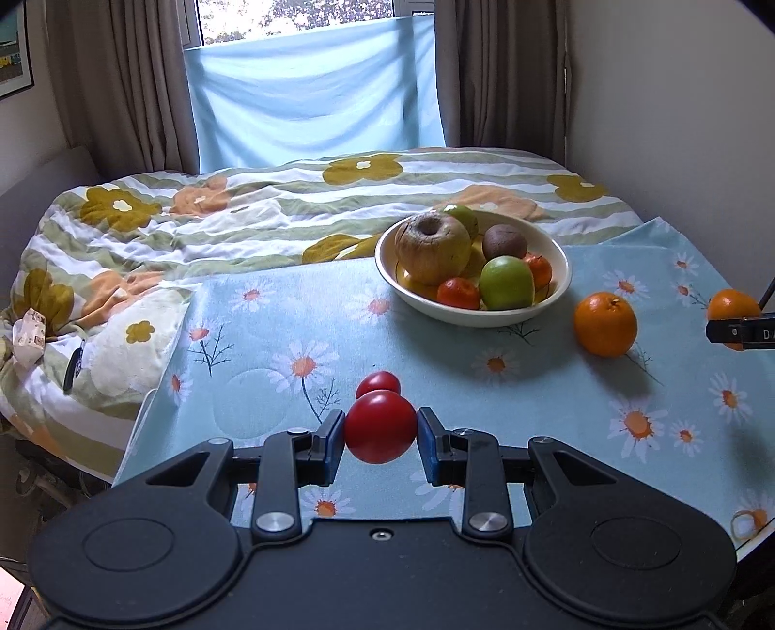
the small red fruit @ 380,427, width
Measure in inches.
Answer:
1.2 in
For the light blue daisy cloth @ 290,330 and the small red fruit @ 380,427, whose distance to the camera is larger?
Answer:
the light blue daisy cloth
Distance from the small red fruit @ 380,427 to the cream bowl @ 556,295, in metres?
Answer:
0.227 m
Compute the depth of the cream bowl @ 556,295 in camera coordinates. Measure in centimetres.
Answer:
28.8 cm
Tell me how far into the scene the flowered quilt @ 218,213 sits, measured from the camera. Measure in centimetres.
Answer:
100.3 cm
